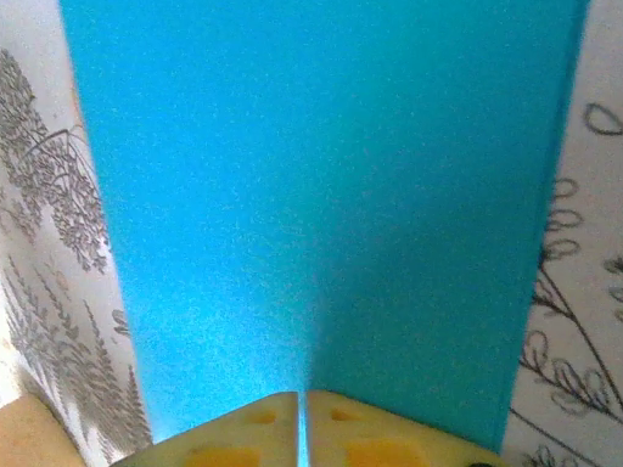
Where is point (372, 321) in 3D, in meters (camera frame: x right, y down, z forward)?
(0.010, 0.014, 0.076)

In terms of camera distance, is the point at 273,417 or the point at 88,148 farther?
the point at 88,148

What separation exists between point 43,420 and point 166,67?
0.245 metres

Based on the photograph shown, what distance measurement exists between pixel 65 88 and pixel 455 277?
106 millimetres

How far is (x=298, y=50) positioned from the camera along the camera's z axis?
0.222 feet

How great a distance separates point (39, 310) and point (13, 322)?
58 mm

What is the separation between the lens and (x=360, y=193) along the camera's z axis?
2.73 inches

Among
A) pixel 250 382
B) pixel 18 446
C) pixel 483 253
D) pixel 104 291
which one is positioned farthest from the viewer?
pixel 18 446

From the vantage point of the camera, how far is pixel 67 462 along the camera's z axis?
0.244 m

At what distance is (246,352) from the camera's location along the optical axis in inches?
4.06

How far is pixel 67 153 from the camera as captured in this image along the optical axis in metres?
0.130

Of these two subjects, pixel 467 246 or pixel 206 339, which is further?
pixel 206 339

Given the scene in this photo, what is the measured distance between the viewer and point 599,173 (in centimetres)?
4.9

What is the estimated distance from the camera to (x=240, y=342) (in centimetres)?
10.3

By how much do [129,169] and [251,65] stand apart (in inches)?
1.95

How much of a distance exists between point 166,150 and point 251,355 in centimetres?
4.7

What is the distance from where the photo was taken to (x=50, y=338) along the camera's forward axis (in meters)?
0.207

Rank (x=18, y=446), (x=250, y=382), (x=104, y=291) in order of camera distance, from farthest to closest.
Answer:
(x=18, y=446) > (x=104, y=291) > (x=250, y=382)

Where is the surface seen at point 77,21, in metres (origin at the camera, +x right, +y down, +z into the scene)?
(-0.052, -0.047, 0.103)

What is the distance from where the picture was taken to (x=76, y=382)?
0.205 m

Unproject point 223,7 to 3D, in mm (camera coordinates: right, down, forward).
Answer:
(-14, -36, 74)

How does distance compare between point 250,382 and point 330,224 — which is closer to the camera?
point 330,224

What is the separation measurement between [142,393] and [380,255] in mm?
116
